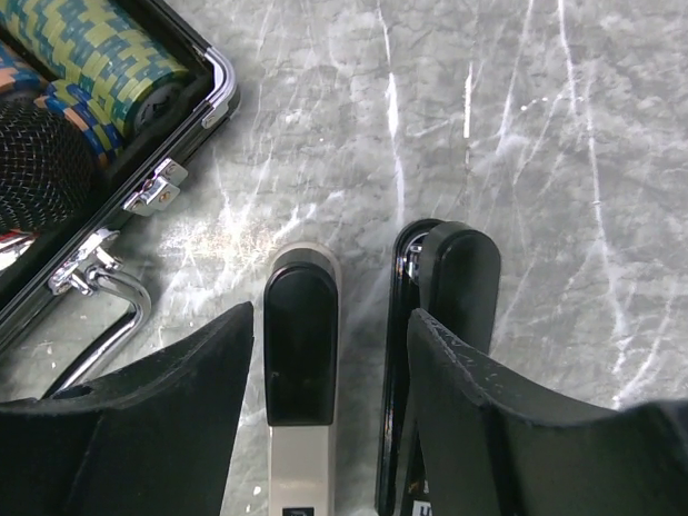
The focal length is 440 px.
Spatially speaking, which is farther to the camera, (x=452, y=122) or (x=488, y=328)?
(x=452, y=122)

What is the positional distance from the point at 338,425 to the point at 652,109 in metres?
0.241

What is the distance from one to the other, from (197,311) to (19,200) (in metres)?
0.090

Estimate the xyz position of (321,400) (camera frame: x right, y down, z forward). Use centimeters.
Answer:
(-0.8, 5.5, 16.5)

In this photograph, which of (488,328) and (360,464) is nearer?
(488,328)

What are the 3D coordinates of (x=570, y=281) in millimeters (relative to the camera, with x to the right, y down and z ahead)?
(122, 13, 231)

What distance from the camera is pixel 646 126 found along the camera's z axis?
0.236 m

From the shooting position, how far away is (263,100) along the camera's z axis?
0.218m

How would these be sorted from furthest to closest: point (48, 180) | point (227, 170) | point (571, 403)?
point (227, 170), point (48, 180), point (571, 403)

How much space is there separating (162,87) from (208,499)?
0.496 ft

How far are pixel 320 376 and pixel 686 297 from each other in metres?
0.214

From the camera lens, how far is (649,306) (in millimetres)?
235

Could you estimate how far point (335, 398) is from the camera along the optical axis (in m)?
0.170

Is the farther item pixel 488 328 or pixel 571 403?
pixel 488 328

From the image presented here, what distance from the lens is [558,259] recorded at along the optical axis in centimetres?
23.1

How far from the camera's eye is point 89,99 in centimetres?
17.1

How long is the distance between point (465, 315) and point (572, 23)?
0.179 meters

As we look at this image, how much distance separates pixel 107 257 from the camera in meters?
0.180

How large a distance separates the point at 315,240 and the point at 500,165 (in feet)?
0.346

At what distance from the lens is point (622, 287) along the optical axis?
0.767 feet

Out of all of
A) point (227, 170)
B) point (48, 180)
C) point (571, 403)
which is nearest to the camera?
point (571, 403)

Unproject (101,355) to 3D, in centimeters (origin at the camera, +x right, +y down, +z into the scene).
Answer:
(-11.3, 4.6, 20.2)

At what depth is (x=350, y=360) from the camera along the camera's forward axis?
22.1 cm
